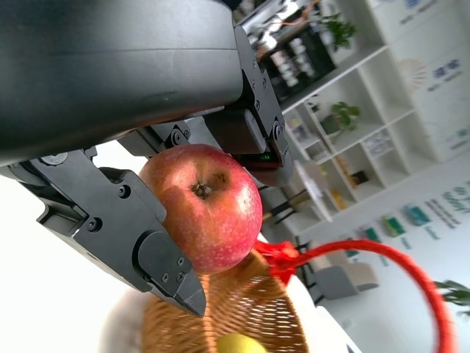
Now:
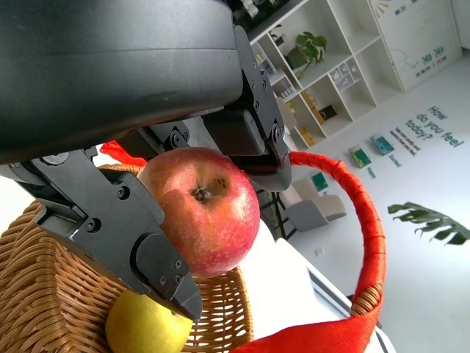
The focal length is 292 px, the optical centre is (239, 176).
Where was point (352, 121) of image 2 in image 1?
[384, 188]
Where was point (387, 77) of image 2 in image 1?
[421, 148]
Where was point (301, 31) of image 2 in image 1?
[336, 101]
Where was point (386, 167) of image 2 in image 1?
[423, 239]
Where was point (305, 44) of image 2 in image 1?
[339, 112]
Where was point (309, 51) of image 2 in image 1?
[343, 119]
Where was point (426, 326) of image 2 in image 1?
out of view
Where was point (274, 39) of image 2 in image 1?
[310, 106]
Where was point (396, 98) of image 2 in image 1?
[431, 169]
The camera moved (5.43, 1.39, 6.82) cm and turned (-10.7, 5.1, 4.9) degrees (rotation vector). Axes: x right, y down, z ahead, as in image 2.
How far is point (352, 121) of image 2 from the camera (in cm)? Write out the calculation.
Same point in image 1: (384, 188)
Lens distortion: small
Without the rotation = (384, 188) rotated by (10.7, -5.1, -4.9) degrees = (353, 123)
Disparity in y = 123 - 121 = 2 px, too small to triangulate
Estimated depth: about 368.6 cm
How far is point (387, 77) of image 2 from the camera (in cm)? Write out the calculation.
Same point in image 1: (421, 148)
Lens distortion: small
Without the rotation = (421, 148) rotated by (10.7, -5.1, -4.9) degrees = (388, 80)
Disparity in y = 80 - 77 = 3 px, too small to triangulate
Estimated depth: about 355.0 cm
